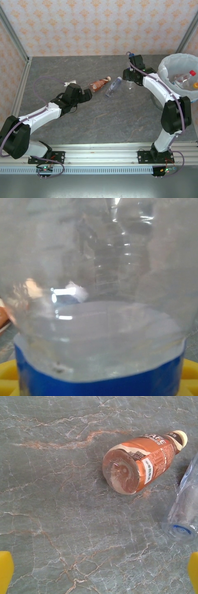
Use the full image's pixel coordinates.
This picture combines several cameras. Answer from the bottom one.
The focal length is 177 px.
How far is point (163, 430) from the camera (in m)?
0.311
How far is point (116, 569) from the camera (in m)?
0.210
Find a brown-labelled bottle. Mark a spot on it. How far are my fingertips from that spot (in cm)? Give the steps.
Where the fingertips would meet: at (100, 560), depth ≈ 9.4 cm
Brown-labelled bottle: at (141, 467), depth ≈ 18.2 cm
Forward = object depth - fingertip depth = 18.2 - 9.4 = 8.8 cm
Right of the fingertips ≈ 4.3 cm
Down from the fingertips ≈ -6.3 cm
Distance = √(forward² + right² + down²) = √(8.8² + 4.3² + (-6.3)²) = 11.6 cm
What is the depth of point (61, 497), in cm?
20.6
